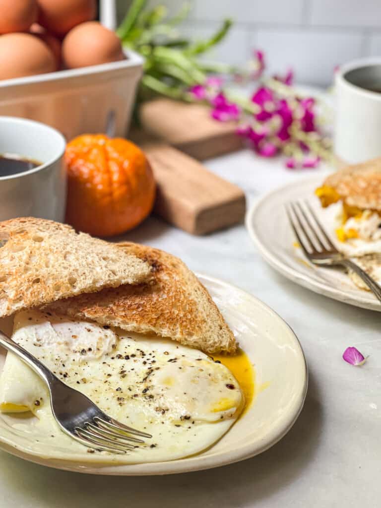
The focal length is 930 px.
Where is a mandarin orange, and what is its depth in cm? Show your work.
Position in the image: (107, 185)
Endpoints: (97, 134), (117, 233)
Span in pixels = sqrt((117 - 97)**2 + (233 - 134)**2) = 101 px
Real span ~ 7.4 cm
Depth = focal length * real span / span in pixels = 930 * 7.4 / 101 = 68.1 cm
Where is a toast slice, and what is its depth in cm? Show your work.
Position in the image: (157, 304)
Endpoints: (55, 301), (223, 318)
Span in pixels = sqrt((223 - 55)**2 + (318 - 301)**2) = 169 px
Real span ~ 10.0 cm
Depth = focal length * real span / span in pixels = 930 * 10.0 / 169 = 55.0 cm
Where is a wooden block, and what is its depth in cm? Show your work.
Position in the image: (189, 128)
Endpoints: (139, 110), (241, 147)
Span in pixels = sqrt((241 - 139)**2 + (147 - 110)**2) = 109 px
Real span ~ 10.0 cm
Depth = focal length * real span / span in pixels = 930 * 10.0 / 109 = 85.3 cm
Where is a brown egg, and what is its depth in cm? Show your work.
Position in the image: (90, 46)
Endpoints: (62, 49), (120, 42)
Span in pixels = sqrt((120 - 62)**2 + (49 - 42)**2) = 58 px
Real span ~ 4.6 cm
Depth = focal length * real span / span in pixels = 930 * 4.6 / 58 = 73.8 cm
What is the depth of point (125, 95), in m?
0.763
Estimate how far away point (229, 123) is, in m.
0.872
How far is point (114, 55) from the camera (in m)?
0.738
